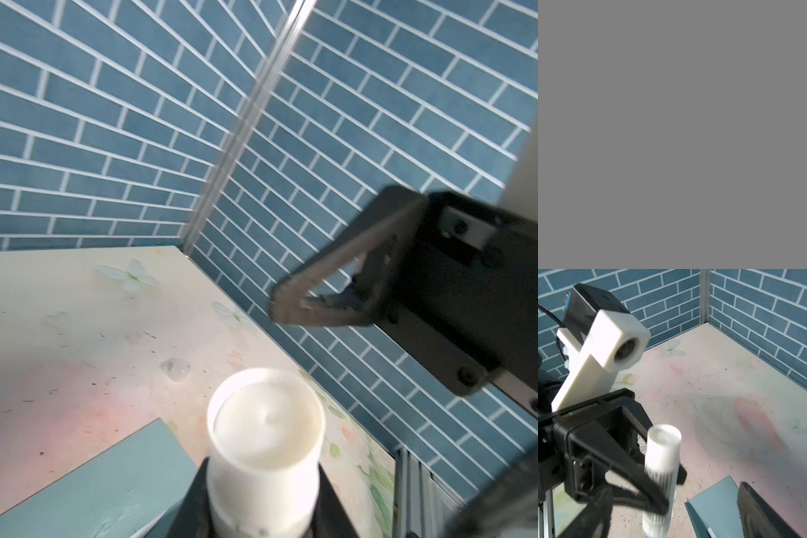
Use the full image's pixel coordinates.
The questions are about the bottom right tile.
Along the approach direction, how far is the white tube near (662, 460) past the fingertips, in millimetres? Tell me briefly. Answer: Still 19 mm.
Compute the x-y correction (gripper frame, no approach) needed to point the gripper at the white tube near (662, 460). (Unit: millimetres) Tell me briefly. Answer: You'd go 6 mm left and 4 mm up.
